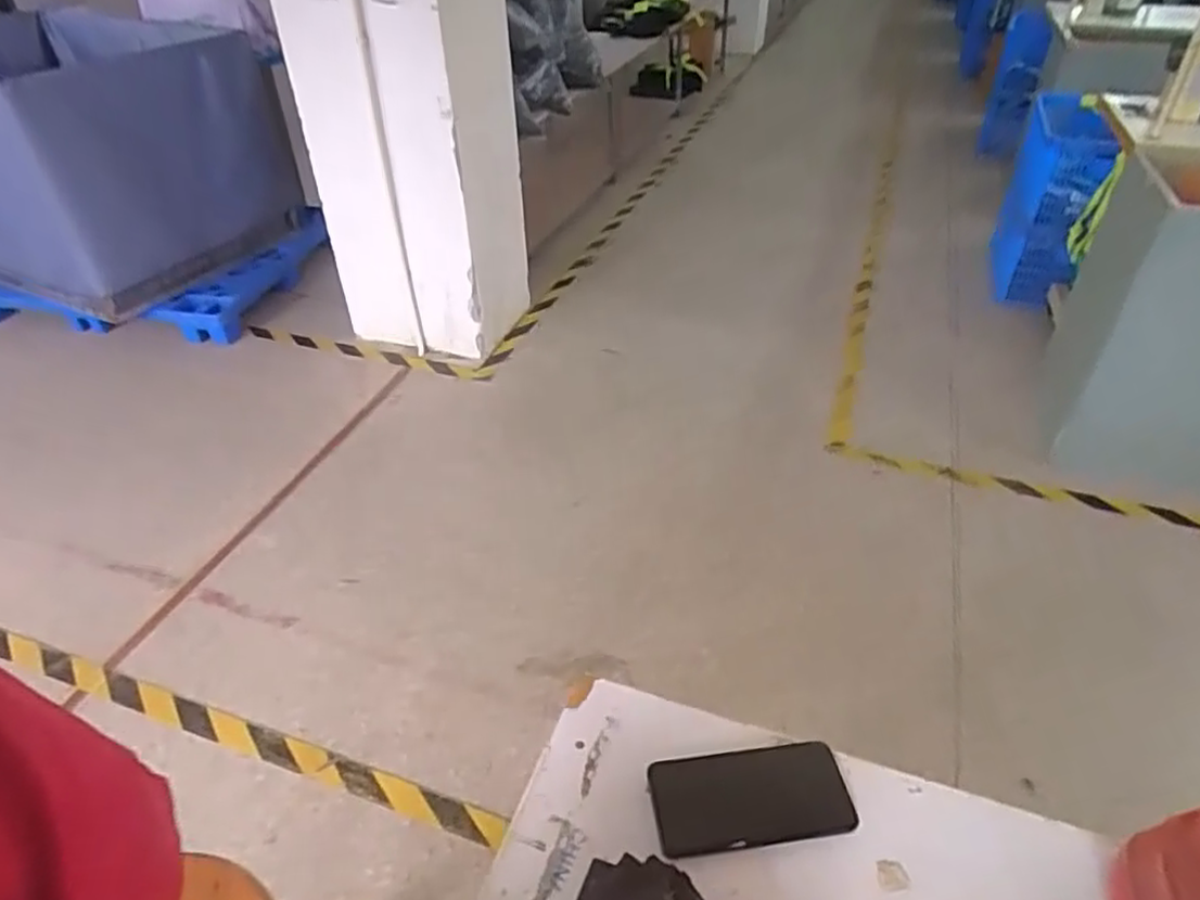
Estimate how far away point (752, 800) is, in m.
0.624
